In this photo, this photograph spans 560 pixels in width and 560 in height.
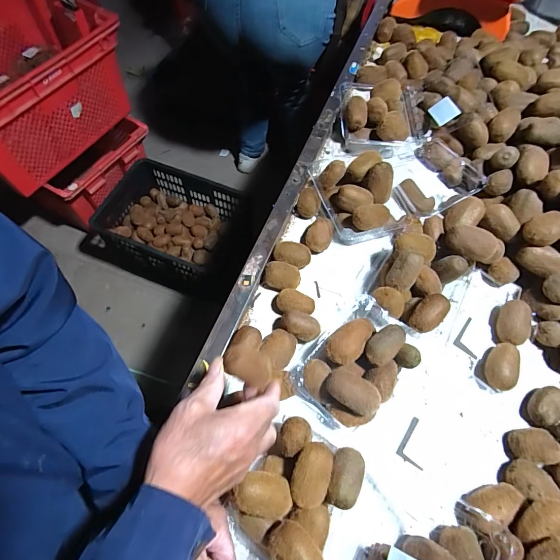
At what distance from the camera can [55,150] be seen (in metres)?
1.18

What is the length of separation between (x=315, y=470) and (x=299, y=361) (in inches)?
6.29

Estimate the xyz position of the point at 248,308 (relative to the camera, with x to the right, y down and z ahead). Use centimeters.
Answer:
(-4.8, 4.4, 53.5)

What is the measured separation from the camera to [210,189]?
4.219 feet

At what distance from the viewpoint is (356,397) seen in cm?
41.5

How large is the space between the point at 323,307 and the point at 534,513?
0.34 metres

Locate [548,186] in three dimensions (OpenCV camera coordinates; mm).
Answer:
(410, -143, 528)

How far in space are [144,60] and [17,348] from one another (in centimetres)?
218.3

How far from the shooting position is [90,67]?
112.7 cm

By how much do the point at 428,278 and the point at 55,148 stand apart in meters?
1.26

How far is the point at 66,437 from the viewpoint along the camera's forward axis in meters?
0.30

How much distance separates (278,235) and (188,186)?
88.0 centimetres

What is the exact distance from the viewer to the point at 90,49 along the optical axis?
113.2cm

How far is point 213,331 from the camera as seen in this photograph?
0.49m

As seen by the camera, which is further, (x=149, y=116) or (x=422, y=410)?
(x=149, y=116)

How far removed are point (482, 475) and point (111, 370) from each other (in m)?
0.47

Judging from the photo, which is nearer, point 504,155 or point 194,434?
point 194,434

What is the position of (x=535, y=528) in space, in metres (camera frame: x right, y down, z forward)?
(0.276, 0.269, 0.375)

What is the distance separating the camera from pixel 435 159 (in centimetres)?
65.1

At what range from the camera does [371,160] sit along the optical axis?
1.906 ft

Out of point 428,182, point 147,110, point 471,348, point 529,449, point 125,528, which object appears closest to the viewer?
point 125,528

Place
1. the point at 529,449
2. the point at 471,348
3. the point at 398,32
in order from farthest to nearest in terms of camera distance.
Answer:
1. the point at 398,32
2. the point at 471,348
3. the point at 529,449

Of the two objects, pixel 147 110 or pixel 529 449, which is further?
pixel 147 110
